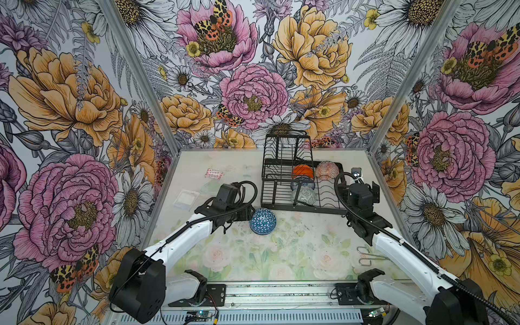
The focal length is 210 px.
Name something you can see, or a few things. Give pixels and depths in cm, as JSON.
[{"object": "metal tongs", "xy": [357, 247], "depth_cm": 86.8}]
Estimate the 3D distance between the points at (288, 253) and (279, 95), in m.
0.73
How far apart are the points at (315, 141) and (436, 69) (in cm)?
61.7
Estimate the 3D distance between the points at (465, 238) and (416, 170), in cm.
31.7
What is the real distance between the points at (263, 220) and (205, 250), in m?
0.27
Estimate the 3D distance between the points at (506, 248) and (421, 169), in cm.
38.2
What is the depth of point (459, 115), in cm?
71.7
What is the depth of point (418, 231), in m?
0.92
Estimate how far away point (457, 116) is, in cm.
72.5
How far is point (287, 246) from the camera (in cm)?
87.2
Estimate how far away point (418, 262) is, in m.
0.47
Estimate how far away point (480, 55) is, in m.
0.65
